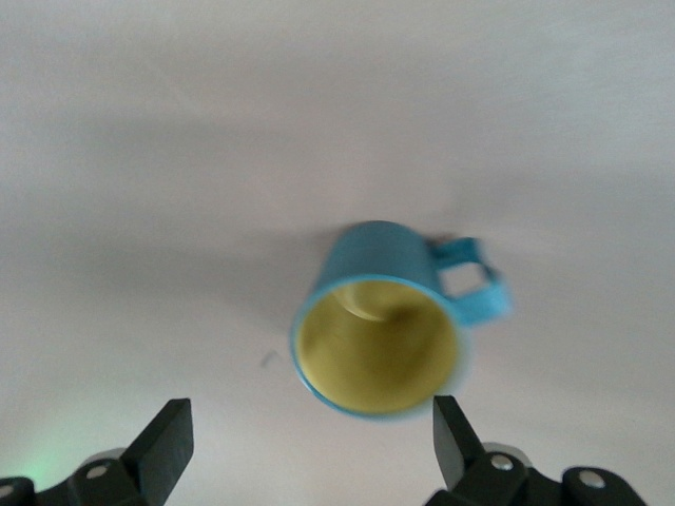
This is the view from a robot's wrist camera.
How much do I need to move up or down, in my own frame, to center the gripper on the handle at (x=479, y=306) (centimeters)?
Up by 1.8 centimetres
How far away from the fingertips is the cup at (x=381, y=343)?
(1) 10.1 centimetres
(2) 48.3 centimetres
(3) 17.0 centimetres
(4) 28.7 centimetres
1
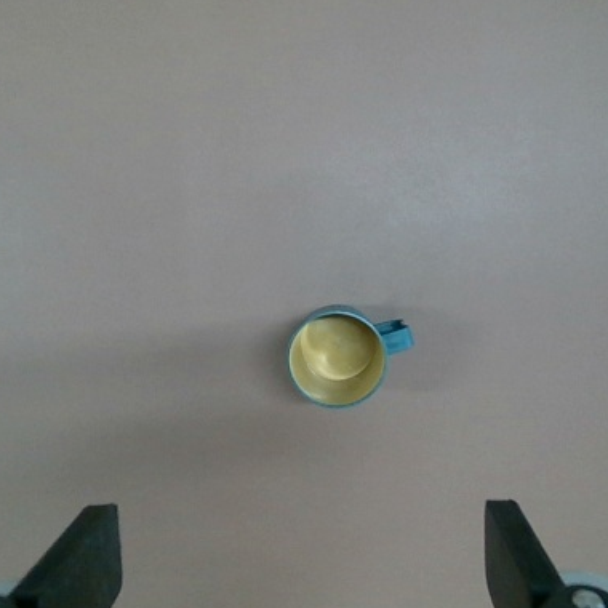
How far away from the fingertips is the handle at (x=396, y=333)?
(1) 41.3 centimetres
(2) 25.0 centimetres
1
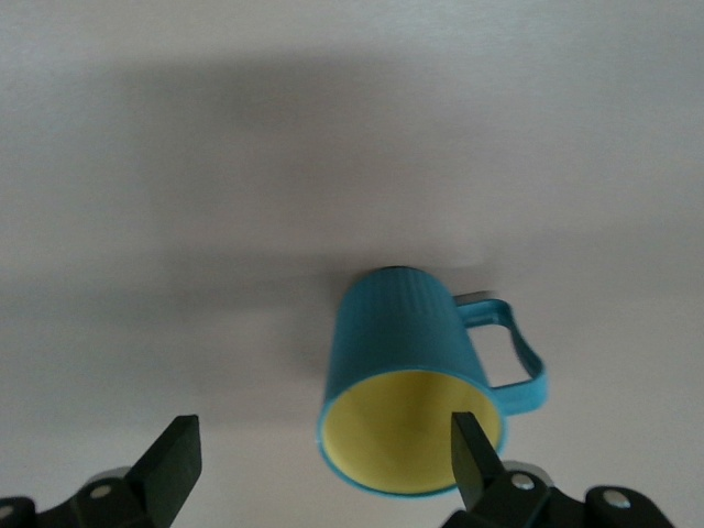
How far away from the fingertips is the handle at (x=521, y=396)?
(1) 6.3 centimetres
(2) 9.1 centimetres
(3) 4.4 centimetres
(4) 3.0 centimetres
2
